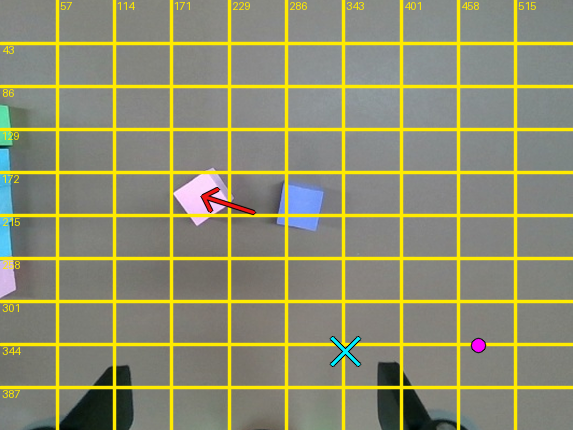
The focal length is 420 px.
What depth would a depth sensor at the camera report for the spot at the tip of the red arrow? About 23.9 in
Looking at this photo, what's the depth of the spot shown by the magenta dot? About 27.8 in
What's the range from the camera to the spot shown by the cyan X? About 28.1 in
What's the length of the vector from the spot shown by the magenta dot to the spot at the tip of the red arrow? About 20.6 in
